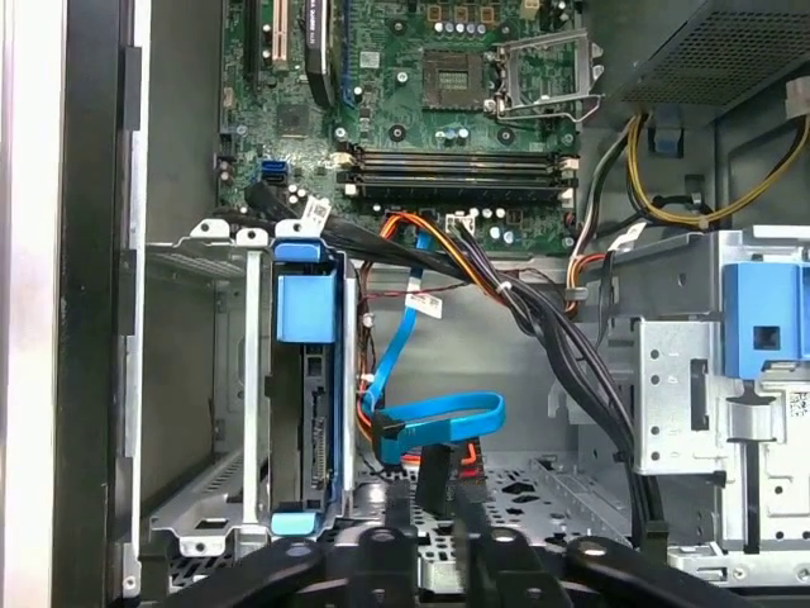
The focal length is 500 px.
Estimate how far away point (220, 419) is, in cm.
34.2
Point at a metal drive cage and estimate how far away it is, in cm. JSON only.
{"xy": [253, 380], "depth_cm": 19.8}
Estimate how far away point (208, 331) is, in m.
0.331
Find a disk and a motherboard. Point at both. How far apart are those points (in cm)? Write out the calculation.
Disk: at (318, 424), depth ≈ 20.2 cm
Motherboard: at (430, 103), depth ≈ 34.2 cm
Offset in the image plane ≈ 19.5 cm
Depth offset = 34.2 − 20.2 = 14.0 cm
Straight-line distance = √(offset in the image plane² + depth offset²) = √(19.5² + 14.0²) = 24.0 cm
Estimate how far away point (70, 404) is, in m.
0.175
